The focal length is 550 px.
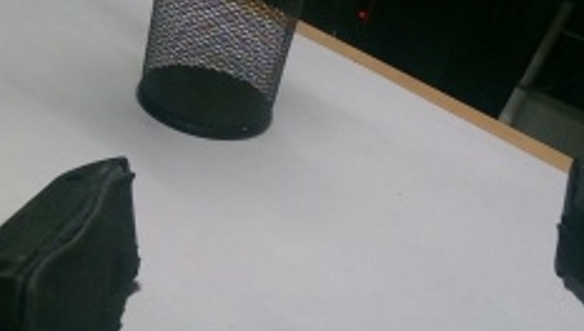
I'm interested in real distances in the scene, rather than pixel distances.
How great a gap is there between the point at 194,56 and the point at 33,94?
9.0 centimetres

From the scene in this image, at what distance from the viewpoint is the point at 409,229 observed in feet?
0.942

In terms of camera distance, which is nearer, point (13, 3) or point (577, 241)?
point (577, 241)

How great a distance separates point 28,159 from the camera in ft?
0.813

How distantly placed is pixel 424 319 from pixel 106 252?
0.179 m

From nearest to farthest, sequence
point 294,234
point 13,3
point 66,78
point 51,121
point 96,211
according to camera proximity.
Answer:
point 96,211, point 294,234, point 51,121, point 66,78, point 13,3

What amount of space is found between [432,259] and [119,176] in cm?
21.0

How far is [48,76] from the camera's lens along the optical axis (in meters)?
0.314

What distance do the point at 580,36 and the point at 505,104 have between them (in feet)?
0.935

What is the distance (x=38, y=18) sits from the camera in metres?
0.378

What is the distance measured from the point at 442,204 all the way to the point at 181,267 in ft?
0.546

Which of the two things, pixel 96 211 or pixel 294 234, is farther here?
pixel 294 234

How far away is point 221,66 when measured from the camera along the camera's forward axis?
0.939 ft

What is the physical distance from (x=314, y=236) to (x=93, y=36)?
22.7cm

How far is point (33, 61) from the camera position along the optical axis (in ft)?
1.062

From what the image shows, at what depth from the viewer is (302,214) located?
0.890 feet

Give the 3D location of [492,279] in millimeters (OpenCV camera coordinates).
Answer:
(99, 56, 268)

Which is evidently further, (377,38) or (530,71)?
(377,38)

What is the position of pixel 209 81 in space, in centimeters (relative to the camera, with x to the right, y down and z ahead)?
(-4.4, -4.5, 29.1)

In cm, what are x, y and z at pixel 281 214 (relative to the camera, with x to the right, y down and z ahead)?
(-0.5, 2.4, 26.7)

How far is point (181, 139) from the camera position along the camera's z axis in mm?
298

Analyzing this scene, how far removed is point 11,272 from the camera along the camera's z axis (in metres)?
0.063

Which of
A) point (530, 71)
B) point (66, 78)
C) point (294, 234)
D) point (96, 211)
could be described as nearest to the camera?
point (96, 211)
